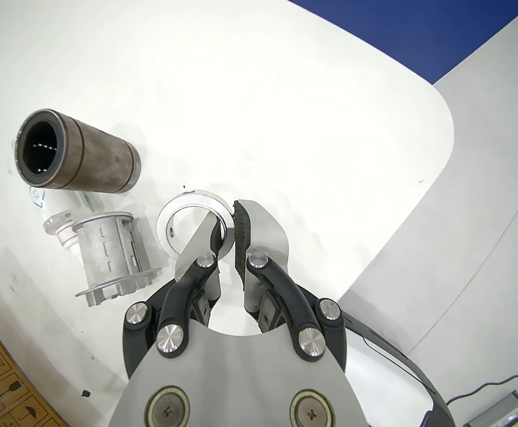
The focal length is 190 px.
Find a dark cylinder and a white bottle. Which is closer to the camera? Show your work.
Dark cylinder: at (81, 157), depth ~ 12.4 cm
White bottle: at (54, 218), depth ~ 15.5 cm
Compare the depths: 12.4 < 15.5
Closer: dark cylinder
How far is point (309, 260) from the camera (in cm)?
15.6
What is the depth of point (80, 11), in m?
0.193
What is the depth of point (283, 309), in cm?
7.0
